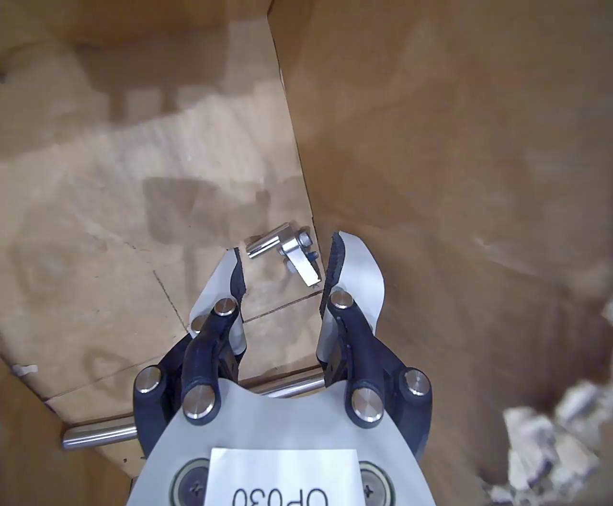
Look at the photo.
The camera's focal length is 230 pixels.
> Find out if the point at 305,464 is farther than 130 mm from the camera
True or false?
false
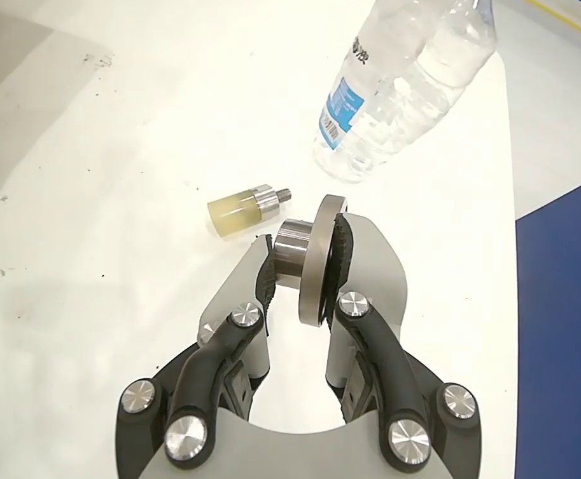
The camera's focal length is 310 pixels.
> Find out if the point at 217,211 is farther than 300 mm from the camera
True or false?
false
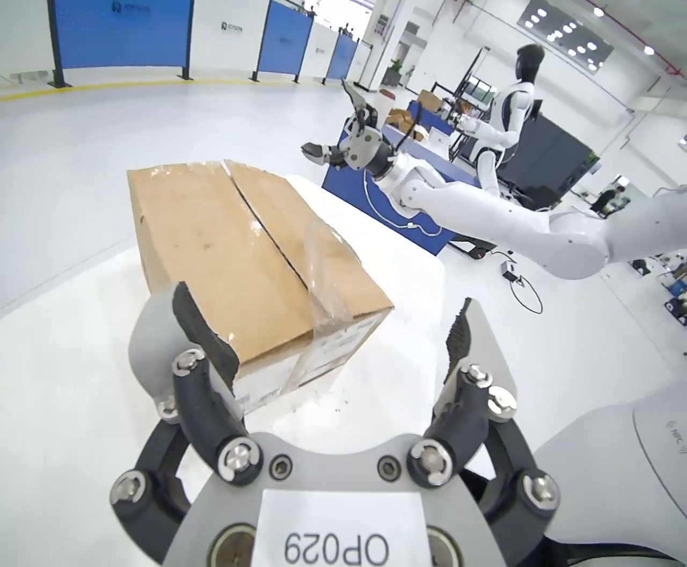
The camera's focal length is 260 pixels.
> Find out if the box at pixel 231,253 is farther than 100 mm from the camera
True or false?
true
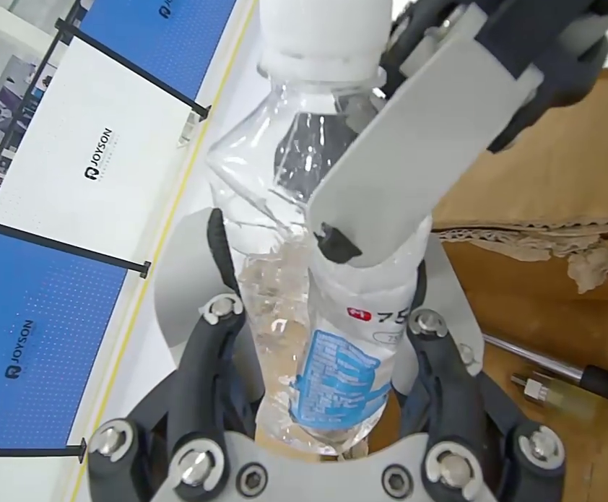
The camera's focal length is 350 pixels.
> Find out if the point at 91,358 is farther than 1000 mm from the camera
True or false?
true
